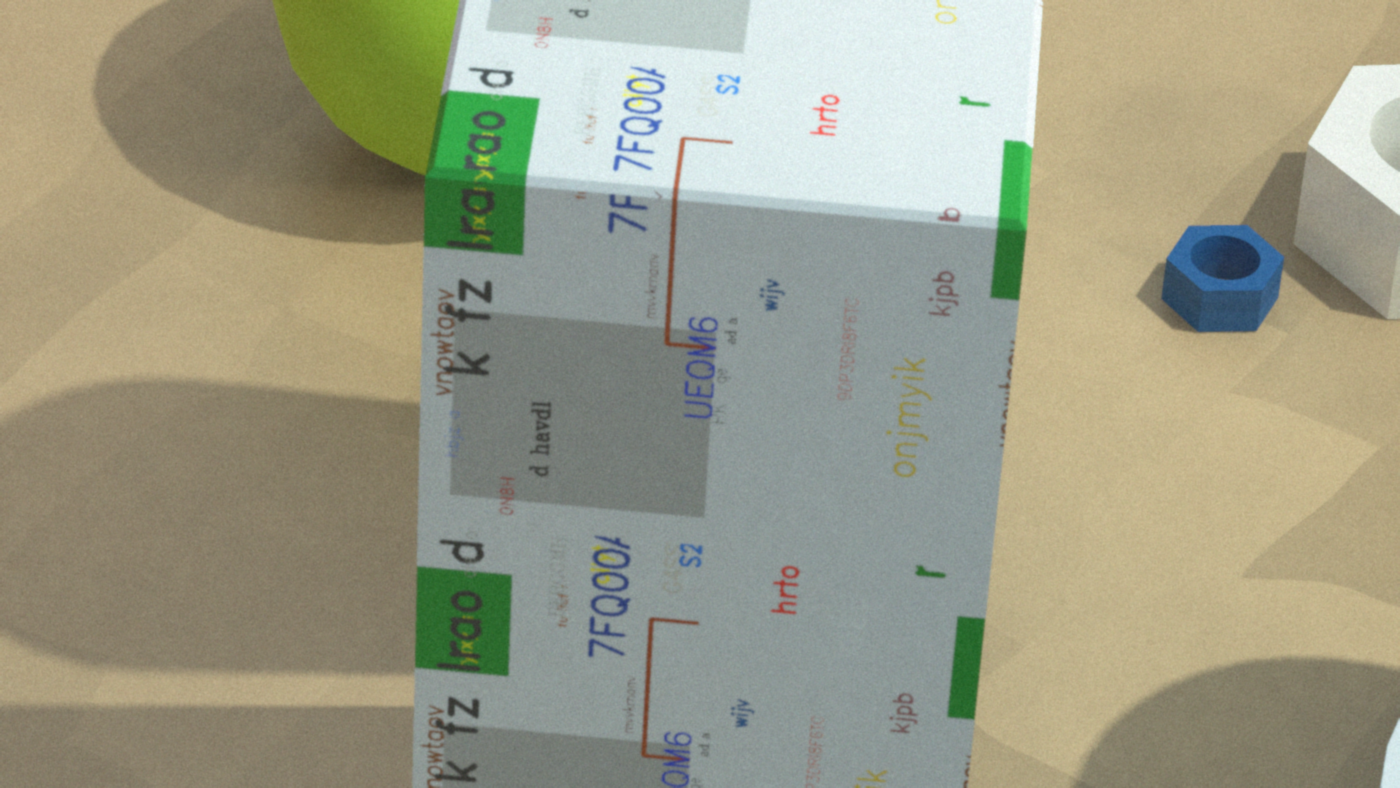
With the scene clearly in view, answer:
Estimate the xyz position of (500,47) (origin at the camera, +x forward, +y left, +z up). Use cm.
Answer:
(58.9, 2.0, 3.5)

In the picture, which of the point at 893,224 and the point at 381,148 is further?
the point at 381,148

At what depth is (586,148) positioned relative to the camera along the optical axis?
1.893ft

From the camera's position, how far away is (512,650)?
24.16 inches

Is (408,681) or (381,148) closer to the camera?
(408,681)

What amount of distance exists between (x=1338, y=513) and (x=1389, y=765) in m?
0.21

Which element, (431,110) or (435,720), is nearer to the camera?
(435,720)

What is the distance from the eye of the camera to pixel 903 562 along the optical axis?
601 millimetres

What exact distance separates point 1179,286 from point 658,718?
29.9 centimetres

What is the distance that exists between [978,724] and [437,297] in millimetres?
264

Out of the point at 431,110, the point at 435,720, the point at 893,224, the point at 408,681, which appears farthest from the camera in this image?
the point at 431,110

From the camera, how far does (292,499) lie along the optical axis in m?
0.86

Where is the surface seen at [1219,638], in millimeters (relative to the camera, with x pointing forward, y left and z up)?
(849, -76, -36)

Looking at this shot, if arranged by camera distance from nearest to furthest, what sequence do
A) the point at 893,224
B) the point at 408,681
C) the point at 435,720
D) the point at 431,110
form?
the point at 893,224
the point at 435,720
the point at 408,681
the point at 431,110

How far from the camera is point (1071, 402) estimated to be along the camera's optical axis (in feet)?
2.91

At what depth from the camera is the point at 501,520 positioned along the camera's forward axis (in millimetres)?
602

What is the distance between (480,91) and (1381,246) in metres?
0.34

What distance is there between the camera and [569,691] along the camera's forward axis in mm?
617

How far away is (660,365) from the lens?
587mm

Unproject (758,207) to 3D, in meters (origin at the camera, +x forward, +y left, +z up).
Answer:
(0.572, -0.006, 0.018)

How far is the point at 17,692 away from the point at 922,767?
242mm

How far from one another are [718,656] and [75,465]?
0.27 metres

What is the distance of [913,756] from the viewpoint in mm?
618
